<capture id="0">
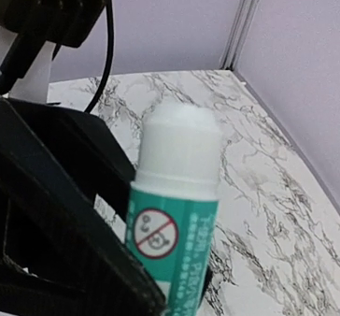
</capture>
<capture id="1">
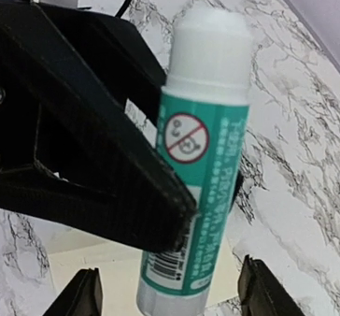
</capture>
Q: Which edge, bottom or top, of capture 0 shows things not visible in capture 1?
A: top
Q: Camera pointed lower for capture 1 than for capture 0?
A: yes
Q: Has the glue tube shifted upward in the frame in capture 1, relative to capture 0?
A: yes
